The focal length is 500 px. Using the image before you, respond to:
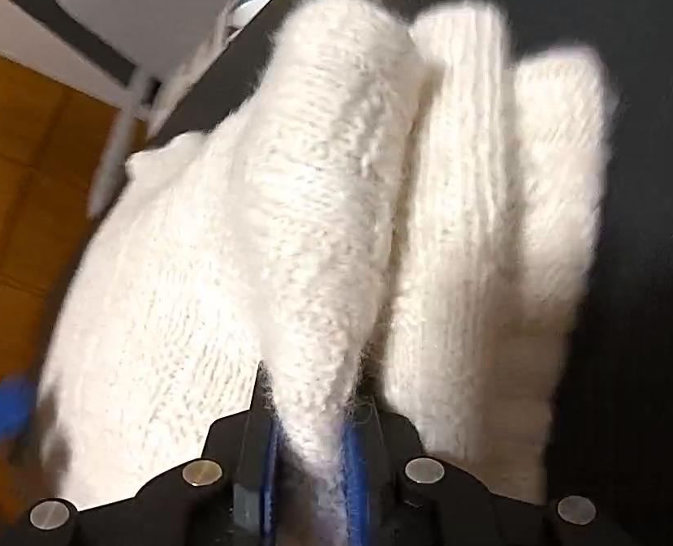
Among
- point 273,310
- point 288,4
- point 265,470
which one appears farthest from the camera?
point 288,4

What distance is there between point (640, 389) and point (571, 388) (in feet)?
0.071

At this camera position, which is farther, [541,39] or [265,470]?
[541,39]

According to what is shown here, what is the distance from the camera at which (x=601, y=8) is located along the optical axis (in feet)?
0.511

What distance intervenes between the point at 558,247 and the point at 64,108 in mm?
1884

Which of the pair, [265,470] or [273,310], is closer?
[265,470]

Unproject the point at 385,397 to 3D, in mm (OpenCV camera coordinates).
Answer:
(11, 29, 112)

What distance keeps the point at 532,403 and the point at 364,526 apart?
0.078m

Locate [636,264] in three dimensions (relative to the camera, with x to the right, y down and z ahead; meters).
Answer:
(0.087, -0.001, 0.125)

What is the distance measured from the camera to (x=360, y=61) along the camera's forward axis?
0.127 m

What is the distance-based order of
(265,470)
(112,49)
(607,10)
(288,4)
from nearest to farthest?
1. (265,470)
2. (607,10)
3. (288,4)
4. (112,49)

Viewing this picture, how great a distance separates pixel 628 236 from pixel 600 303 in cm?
2.2

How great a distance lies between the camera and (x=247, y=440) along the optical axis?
9.3 centimetres

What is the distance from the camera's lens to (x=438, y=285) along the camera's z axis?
0.120 meters

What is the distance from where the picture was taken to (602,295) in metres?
0.132

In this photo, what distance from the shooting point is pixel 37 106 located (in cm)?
150.1

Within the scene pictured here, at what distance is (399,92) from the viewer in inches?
5.16

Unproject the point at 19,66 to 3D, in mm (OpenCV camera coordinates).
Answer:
(-1185, -774, 1486)

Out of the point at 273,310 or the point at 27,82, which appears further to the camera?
the point at 27,82

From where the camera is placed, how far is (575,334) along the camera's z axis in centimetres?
13.7

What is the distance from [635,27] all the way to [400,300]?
0.446 feet

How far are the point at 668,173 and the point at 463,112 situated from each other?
0.217ft

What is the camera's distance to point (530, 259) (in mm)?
138
